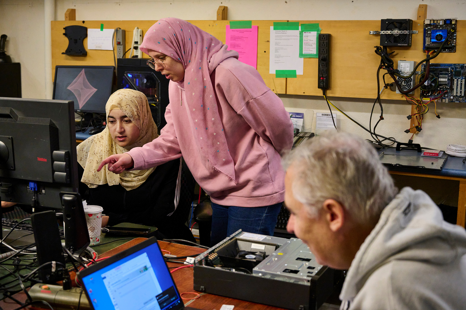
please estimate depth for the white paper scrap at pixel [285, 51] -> 3.63 metres.
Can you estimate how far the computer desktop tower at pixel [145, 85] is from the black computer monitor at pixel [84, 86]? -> 0.50 metres.
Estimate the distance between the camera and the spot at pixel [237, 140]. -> 2.57 metres.
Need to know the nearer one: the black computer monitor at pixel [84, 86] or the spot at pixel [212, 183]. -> The spot at pixel [212, 183].
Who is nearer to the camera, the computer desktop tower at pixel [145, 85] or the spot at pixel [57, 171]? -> The spot at pixel [57, 171].
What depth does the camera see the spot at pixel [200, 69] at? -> 2.53 metres.
